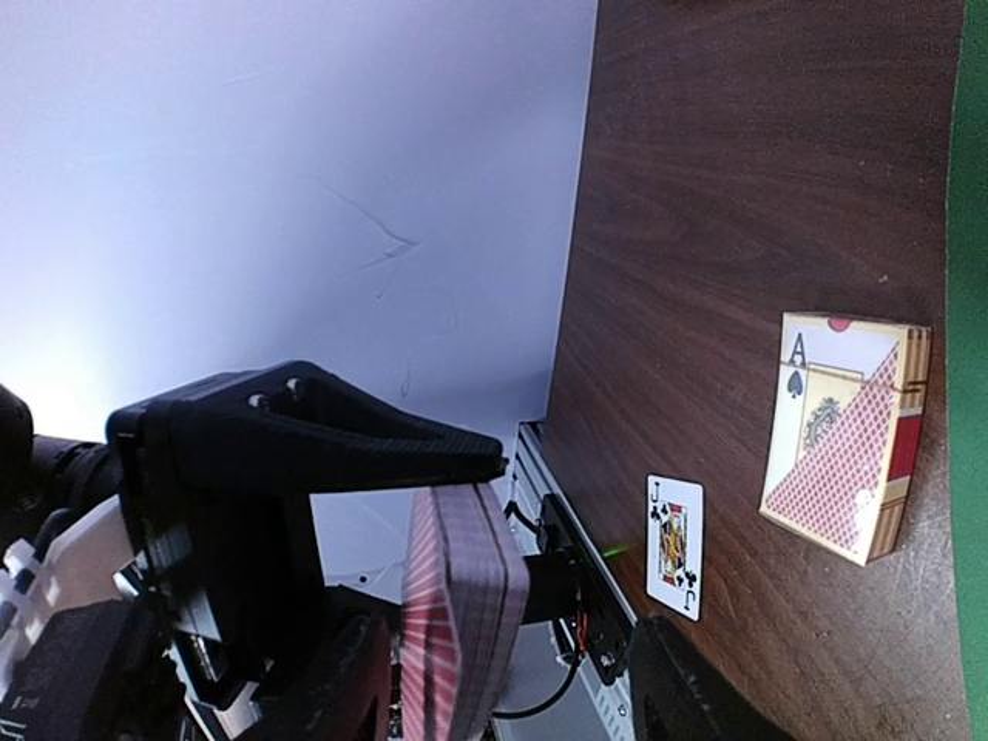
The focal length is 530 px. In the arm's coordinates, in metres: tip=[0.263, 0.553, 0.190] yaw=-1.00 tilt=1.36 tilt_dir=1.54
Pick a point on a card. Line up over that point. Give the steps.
Card: pixel (673, 570)
Where the gripper would land: (510, 647)
Offset right in the image ≈ -0.200 m (measured in the arm's xy plane; from this camera angle, the point appears right of the landing spot)
Offset up in the image ≈ -0.041 m (measured in the arm's xy plane; from this camera angle, the point appears above the landing spot)
Image right, in the arm's axes = (cos(yaw), sin(yaw)) = (cos(-1.00), sin(-1.00)) = (0.540, -0.841)
Image up, in the arm's axes = (-sin(yaw), cos(yaw)) = (0.841, 0.540)
Move = offset right * image right + offset up * image up = -0.200 * (0.540, -0.841) + (-0.041) * (0.841, 0.540) = (-0.142, 0.146) m
Target = tip + move = (0.263, 0.553) + (-0.142, 0.146) = (0.121, 0.699) m
Distance to move = sqrt((-0.142)^2 + 0.146^2) = 0.204 m
Already lined up (within 0.02 m)? 0.204 >= 0.02, so no
